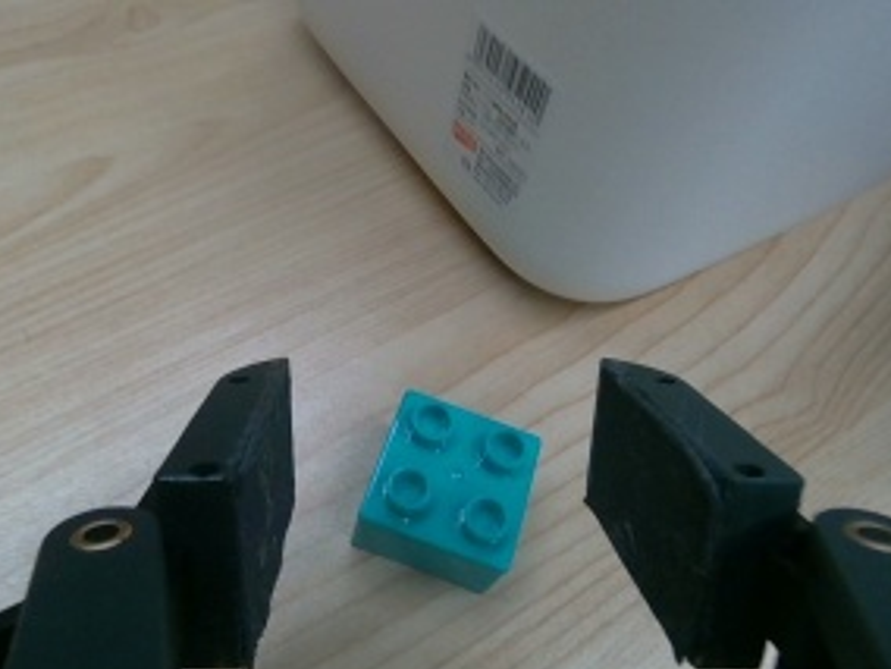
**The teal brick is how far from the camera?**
5 inches

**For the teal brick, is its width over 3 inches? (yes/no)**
no

